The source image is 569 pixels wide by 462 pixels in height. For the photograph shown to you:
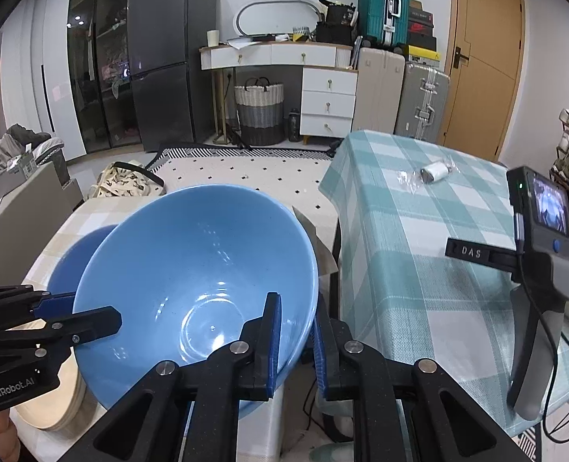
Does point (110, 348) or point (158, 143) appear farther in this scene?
point (158, 143)

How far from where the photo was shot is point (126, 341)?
0.452 feet

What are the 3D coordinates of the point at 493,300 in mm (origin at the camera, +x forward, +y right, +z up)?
(195, 244, -78)

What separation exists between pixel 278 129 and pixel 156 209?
63.11 inches

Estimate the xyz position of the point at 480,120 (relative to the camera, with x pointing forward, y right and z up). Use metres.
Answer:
(1.565, 1.850, 1.098)

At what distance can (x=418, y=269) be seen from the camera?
23.5 cm

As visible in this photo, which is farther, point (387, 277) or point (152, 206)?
point (387, 277)

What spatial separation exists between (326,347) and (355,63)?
5.420 ft

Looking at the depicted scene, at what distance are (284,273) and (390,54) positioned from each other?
159.9 cm

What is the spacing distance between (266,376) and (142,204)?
1.753ft

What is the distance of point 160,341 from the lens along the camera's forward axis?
0.517 ft

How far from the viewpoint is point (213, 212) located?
0.187 meters

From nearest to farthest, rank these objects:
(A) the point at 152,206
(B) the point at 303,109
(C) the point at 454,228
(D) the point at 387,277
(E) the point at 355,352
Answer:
(E) the point at 355,352 < (A) the point at 152,206 < (D) the point at 387,277 < (C) the point at 454,228 < (B) the point at 303,109

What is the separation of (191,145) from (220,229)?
65.48 inches

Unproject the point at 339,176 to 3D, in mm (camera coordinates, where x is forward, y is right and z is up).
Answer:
(613, 143, 143)

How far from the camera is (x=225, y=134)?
1624 millimetres

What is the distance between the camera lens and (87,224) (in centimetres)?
43.5

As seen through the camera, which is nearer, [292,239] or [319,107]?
[292,239]

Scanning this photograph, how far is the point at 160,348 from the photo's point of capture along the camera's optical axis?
15.3cm

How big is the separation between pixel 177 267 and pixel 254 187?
41.12 inches

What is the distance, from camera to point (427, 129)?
135.2 centimetres

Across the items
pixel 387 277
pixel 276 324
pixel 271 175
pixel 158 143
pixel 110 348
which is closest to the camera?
pixel 276 324

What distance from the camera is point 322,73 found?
1.264 meters
